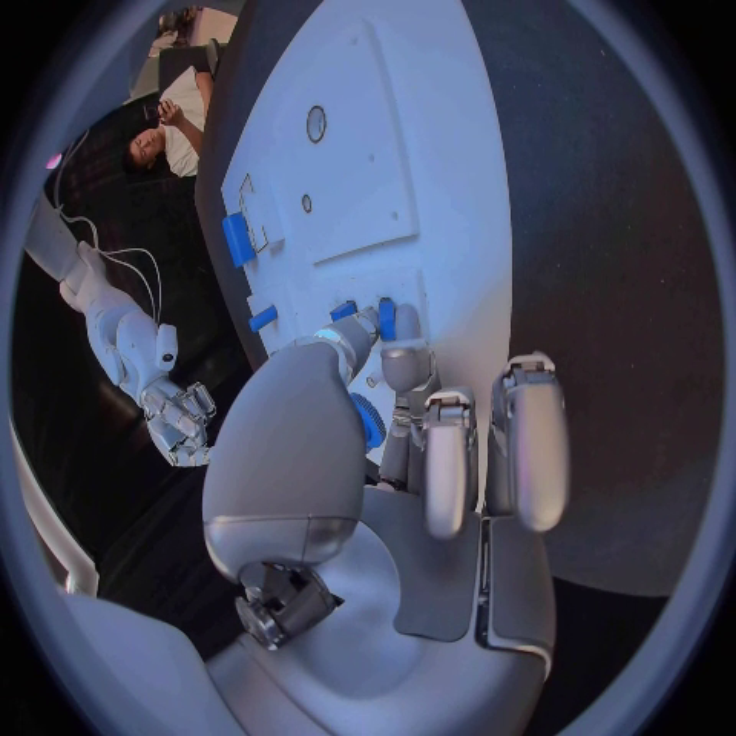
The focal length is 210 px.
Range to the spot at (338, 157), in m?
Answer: Around 0.111 meters.
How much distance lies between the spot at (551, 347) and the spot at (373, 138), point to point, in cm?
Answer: About 13.9 centimeters apart.
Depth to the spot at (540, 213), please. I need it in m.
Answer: 0.069 meters or so.
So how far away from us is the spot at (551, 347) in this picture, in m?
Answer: It's 0.092 meters away.
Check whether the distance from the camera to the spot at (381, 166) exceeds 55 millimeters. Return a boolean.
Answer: True
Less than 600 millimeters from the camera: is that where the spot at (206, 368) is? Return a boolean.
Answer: False
